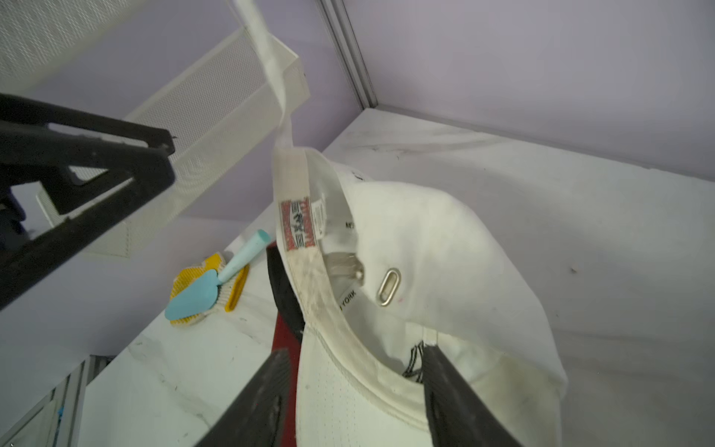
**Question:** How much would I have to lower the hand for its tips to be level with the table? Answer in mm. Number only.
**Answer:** 172

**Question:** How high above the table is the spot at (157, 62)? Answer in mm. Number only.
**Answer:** 250

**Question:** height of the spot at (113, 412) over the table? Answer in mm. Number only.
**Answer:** 0

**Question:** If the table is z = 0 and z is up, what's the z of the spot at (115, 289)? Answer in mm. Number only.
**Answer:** 63

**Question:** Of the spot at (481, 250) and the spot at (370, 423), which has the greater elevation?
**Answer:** spot at (481, 250)

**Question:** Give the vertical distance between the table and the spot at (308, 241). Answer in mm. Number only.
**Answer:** 132

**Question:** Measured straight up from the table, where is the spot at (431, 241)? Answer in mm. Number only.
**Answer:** 131

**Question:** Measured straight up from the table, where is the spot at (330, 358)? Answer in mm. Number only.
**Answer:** 82

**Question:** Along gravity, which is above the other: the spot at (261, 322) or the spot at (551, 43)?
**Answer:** spot at (551, 43)

